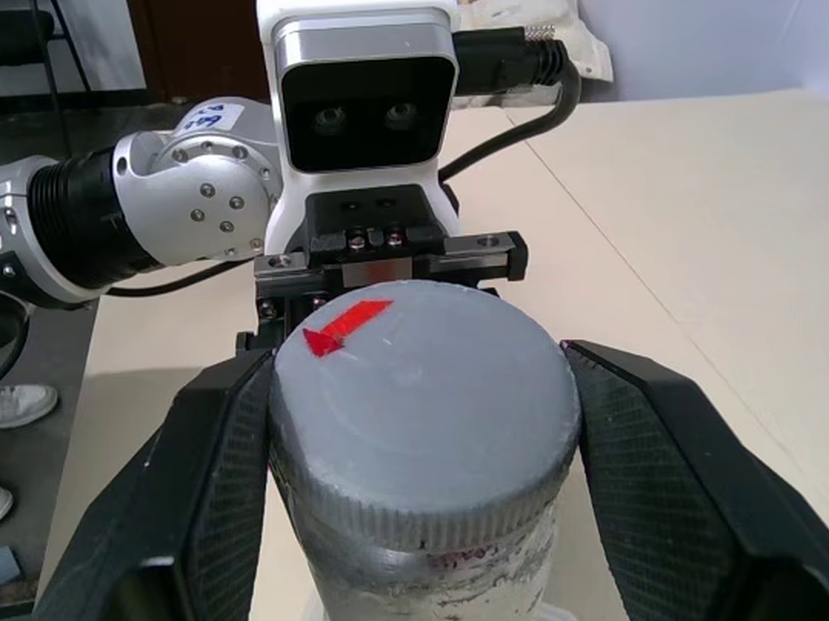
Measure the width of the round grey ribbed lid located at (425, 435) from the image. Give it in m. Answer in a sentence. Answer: The span of the round grey ribbed lid located at (425, 435) from edge to edge is 0.045 metres.
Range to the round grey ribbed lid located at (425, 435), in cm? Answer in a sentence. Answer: The estimated depth of the round grey ribbed lid located at (425, 435) from the camera is 8.5 centimetres.
